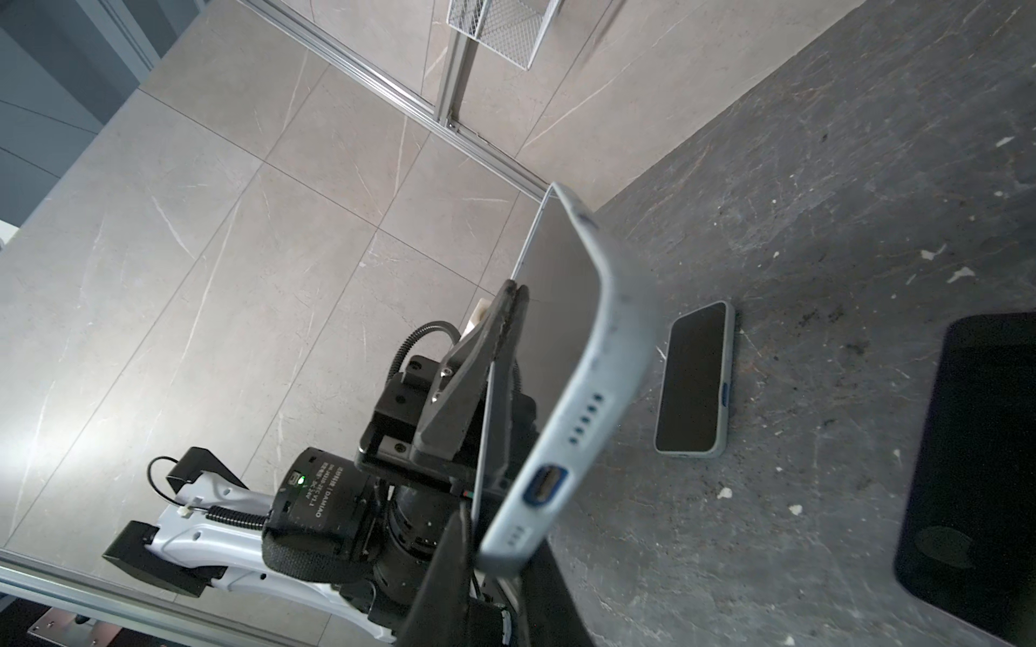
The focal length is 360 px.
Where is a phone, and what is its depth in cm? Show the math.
Pixel: (696, 383)
Endpoints: (689, 456), (701, 308)
Size in pixels = sqrt((701 - 689)^2 + (456 - 308)^2) = 148 px
Physical size: about 14.7 cm
Depth = focal length * physical size / size in pixels = 360 * 14.7 / 148 = 35.8 cm
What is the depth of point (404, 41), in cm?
72.1
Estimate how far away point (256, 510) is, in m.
0.306
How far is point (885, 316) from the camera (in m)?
0.247
